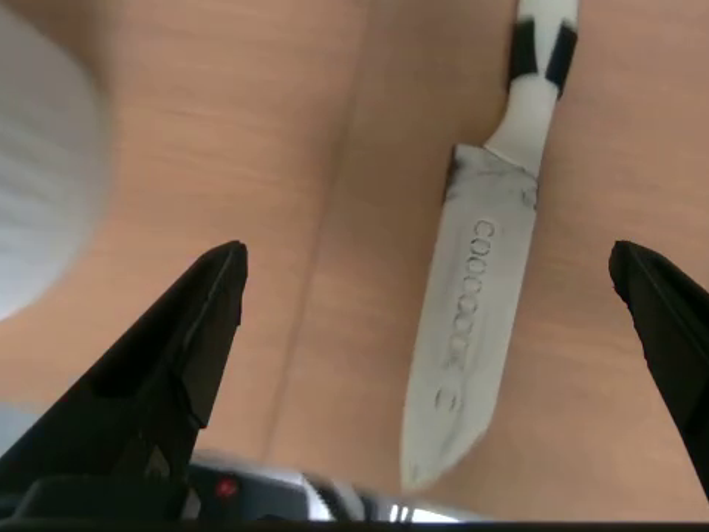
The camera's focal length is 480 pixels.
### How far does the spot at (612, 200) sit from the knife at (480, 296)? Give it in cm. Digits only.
9.2

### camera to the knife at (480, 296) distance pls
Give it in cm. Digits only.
23.5

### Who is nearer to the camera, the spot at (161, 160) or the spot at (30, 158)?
spot at (30, 158)

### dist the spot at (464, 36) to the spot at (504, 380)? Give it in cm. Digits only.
19.5

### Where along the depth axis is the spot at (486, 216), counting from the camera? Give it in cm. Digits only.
24.0

